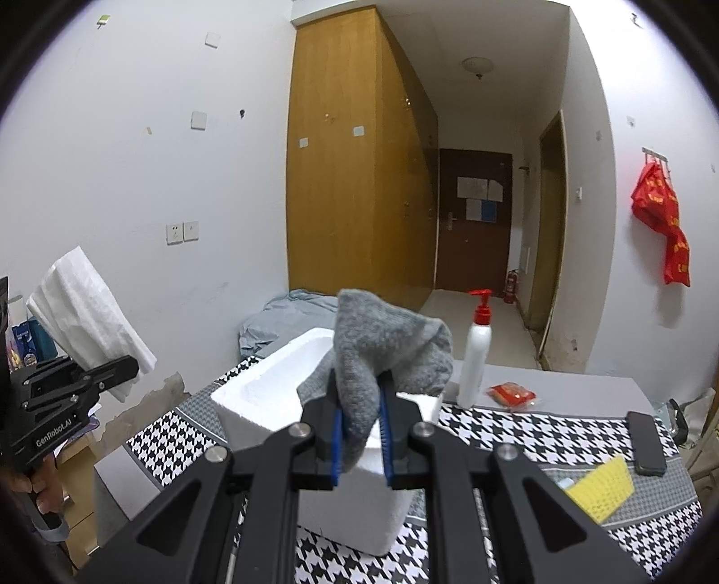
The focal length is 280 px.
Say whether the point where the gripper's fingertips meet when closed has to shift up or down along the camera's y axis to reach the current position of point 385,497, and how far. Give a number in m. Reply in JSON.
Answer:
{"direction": "down", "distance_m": 0.087}

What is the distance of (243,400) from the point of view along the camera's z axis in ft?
0.716

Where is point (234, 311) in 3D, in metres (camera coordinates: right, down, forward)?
(-0.664, 0.032, 1.353)

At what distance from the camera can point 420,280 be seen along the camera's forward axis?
114.56 inches

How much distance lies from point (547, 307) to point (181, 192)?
9.963ft

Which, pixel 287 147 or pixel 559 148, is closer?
pixel 287 147

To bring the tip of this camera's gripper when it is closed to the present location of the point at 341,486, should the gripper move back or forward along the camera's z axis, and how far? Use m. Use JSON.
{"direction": "forward", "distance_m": 0.031}

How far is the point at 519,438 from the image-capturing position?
33.7cm

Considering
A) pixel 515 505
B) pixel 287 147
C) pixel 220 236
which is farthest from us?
pixel 287 147

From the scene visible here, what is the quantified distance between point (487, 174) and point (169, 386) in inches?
158.08

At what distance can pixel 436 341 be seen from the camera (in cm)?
11.0

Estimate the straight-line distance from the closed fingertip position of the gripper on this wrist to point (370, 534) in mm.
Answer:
162

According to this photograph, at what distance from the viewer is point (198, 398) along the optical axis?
427mm

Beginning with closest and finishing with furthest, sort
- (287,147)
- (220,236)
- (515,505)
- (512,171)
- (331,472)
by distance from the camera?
(515,505) < (331,472) < (220,236) < (287,147) < (512,171)

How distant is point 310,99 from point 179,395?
1794mm

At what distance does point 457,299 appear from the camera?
347.6 cm

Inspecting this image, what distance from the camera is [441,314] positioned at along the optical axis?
2978mm

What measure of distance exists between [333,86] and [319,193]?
70.1 cm

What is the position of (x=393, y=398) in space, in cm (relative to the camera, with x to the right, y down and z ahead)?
(1.2, 3.2, 9.0)

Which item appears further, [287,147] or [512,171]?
[512,171]

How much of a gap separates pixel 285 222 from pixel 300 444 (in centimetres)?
172.3

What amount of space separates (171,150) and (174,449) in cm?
113.1

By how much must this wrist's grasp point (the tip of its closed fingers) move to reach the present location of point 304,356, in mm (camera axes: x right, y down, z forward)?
(-64, 22, 180)

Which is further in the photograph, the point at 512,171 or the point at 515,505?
the point at 512,171

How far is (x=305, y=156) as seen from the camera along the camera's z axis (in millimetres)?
1460

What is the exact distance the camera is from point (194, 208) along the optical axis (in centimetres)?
101.6

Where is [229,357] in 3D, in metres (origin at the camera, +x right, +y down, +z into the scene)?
(-0.703, 0.279, 1.349)
